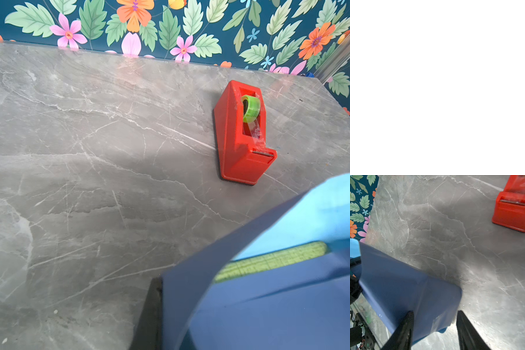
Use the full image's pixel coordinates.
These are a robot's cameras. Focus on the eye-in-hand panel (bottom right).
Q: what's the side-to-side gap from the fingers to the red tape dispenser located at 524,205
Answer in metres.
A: 0.113 to the right
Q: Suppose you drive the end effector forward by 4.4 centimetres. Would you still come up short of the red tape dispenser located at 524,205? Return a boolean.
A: true
